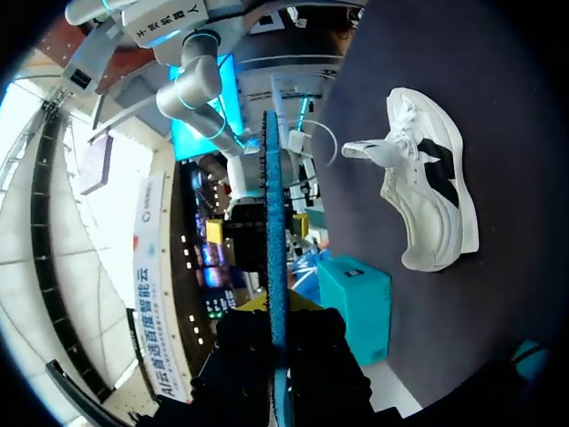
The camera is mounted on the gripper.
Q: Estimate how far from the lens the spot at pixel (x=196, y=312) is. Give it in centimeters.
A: 597.4 cm
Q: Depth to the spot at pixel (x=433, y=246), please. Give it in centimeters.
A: 18.3 cm
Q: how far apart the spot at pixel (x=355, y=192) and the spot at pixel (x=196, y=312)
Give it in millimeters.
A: 7422 mm
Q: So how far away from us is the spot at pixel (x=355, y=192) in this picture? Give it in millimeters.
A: 617 mm
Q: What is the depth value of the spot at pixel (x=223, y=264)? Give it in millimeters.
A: 6395 mm
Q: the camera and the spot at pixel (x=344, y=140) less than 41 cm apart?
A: nope
